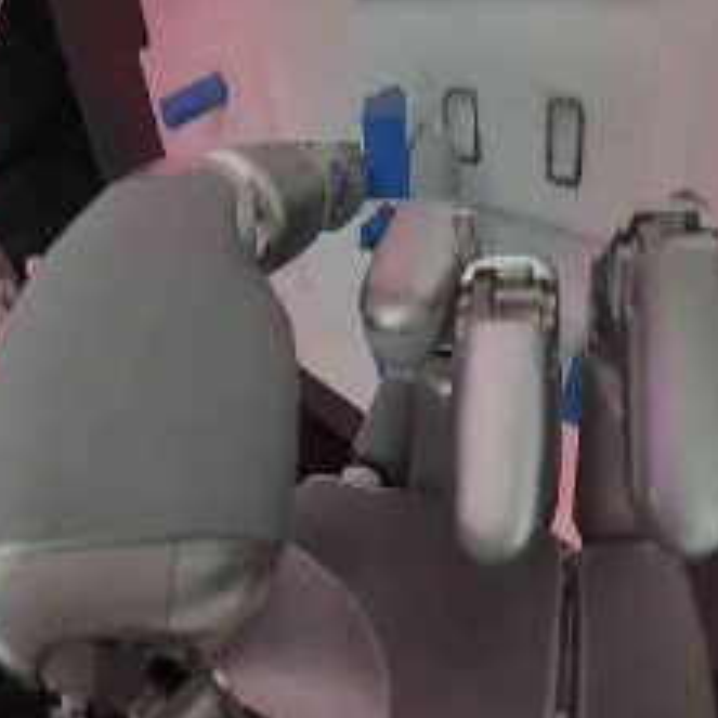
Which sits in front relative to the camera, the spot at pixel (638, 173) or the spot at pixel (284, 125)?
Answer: The spot at pixel (638, 173)
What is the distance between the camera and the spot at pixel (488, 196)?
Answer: 0.153 m
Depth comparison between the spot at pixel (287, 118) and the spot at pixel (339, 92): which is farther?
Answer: The spot at pixel (287, 118)
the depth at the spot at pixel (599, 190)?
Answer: 0.125 m
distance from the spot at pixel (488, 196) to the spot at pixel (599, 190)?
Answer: 0.041 m
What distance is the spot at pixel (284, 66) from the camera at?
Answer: 0.190 m
